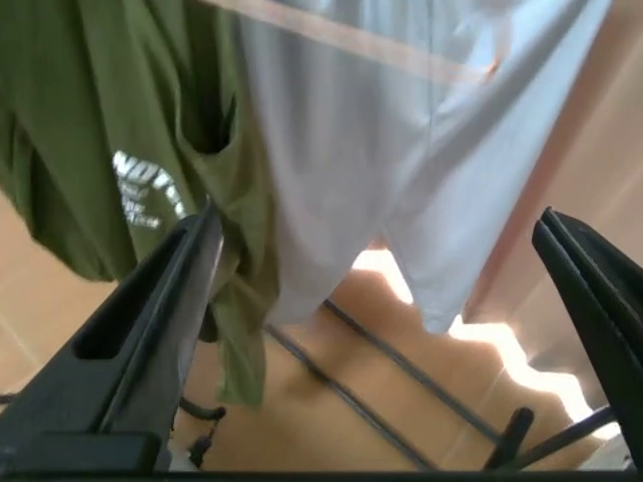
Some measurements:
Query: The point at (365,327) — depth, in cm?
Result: 107.6 centimeters.
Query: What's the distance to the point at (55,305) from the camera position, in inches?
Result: 44.6 inches.
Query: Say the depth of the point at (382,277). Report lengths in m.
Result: 1.152 meters.
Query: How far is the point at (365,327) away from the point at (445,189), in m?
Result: 0.523 meters.
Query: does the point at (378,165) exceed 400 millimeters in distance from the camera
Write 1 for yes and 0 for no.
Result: 1
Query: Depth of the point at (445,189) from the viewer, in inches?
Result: 25.6 inches.
